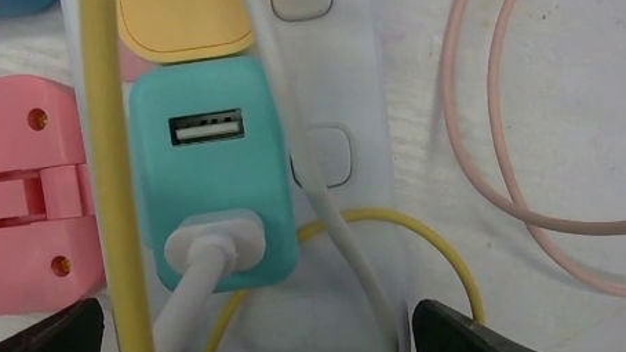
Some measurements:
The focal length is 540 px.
Is the gripper pointing at the pink plug located at <19, 247> with an error of at most 1.8 inches?
1: No 2: Yes

1: No

To get the teal plug located at <210, 153> over to the pink plug located at <19, 247>, would it have to go right or left in the image?
1: left 2: right

1: left

If the pink plug located at <19, 247> were picked up and set down at the white plug located at <237, 232>, which way would it have moved across the image: left or right?
1: right 2: left

1: right

Keeping the yellow plug located at <182, 8> where it is, which way must the pink plug located at <19, 247> be moved to reach it, right or left?
1: right 2: left

1: right

Does sliding the yellow plug located at <182, 8> across to the pink plug located at <19, 247> bring it closer to the camera or take it farther from the camera?
1: closer 2: farther

2: farther

Relative to where the teal plug located at <210, 153> is, is the pink plug located at <19, 247> farther from the lens or closer to it?
1: farther 2: closer

1: farther

Which way, up or down in the image, would the teal plug located at <210, 153> have to slide to end up at the white plug located at <237, 232>?
1: up 2: down

2: down

